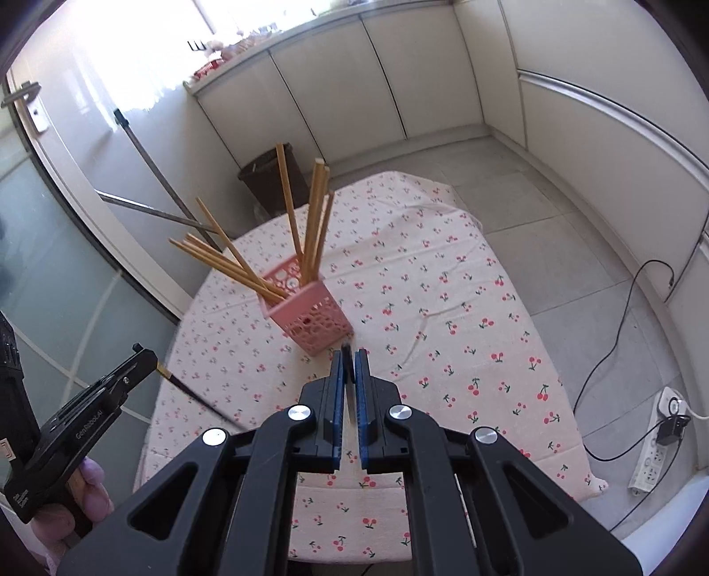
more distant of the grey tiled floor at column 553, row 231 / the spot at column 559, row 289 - The grey tiled floor at column 553, row 231.
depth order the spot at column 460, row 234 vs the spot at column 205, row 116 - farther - The spot at column 205, row 116.
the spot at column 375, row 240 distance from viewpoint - 436 mm.
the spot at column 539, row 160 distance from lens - 737 mm.
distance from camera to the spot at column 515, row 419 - 208 mm.
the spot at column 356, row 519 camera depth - 201 mm.
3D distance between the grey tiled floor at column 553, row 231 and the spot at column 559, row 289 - 220 mm.
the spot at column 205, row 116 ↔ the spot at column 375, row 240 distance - 1137 mm.
